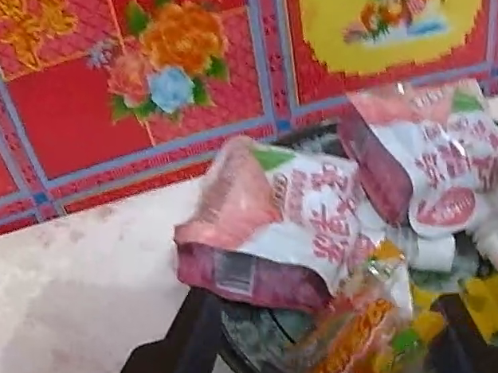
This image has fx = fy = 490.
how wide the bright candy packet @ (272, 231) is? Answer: 0.056 meters
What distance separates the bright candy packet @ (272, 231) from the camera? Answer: 0.160 meters
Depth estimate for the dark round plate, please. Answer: 0.159 meters
